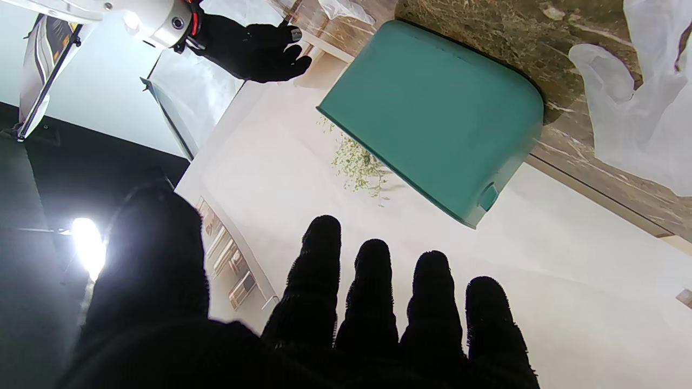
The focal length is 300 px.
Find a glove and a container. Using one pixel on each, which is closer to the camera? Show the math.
Glove: pixel (643, 120), depth: about 19.3 cm
Container: pixel (433, 120), depth: about 30.4 cm
Compare the depths: 19.3 < 30.4
Closer: glove
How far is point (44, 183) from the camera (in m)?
2.21
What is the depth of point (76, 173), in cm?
242.3
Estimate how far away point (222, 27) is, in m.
0.37
